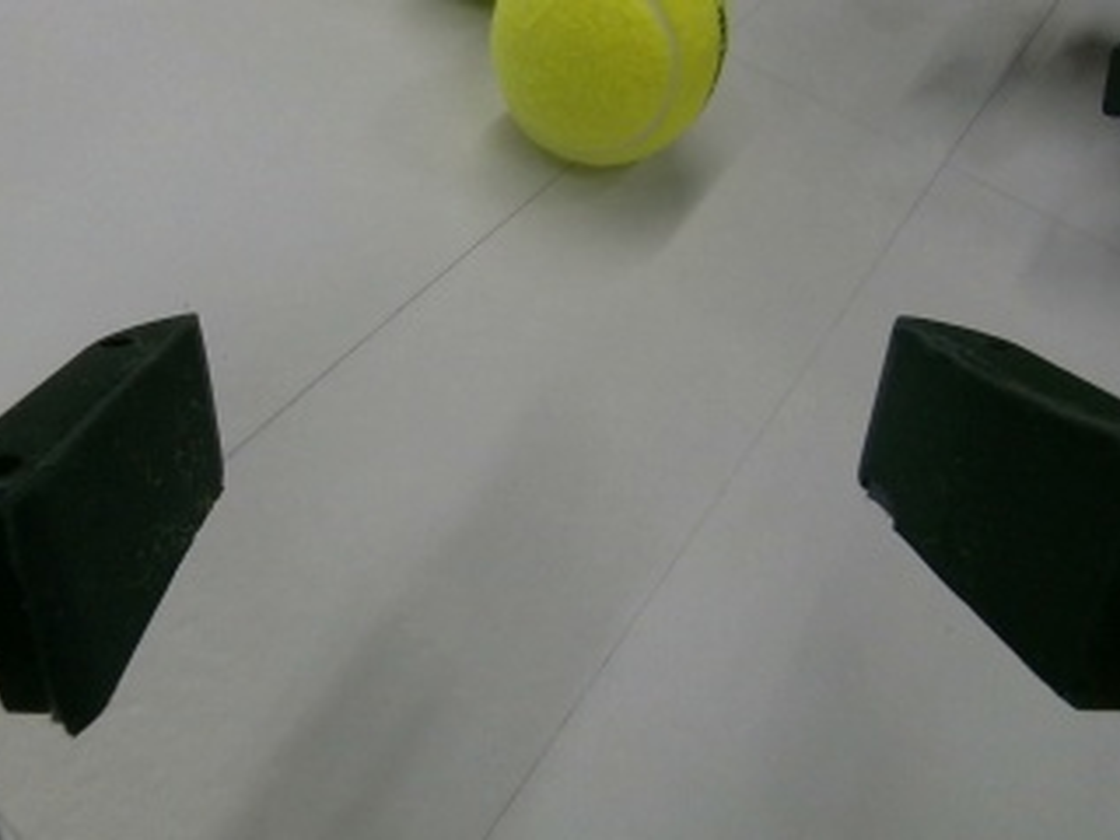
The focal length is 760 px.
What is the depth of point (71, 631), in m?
0.067
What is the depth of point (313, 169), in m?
0.224
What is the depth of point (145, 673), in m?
0.143
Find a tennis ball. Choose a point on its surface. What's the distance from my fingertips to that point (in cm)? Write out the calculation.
Where the fingertips would meet: pixel (526, 387), depth ≈ 10.8 cm
Tennis ball: pixel (603, 61), depth ≈ 19.1 cm
Forward = object depth − fingertip depth = 19.1 − 10.8 = 8.3 cm
Right of the fingertips ≈ 2.3 cm
Down from the fingertips ≈ -8.6 cm
Straight-line distance = √(forward² + right² + down²) = √(8.3² + 2.3² + (-8.6)²) = 12.2 cm
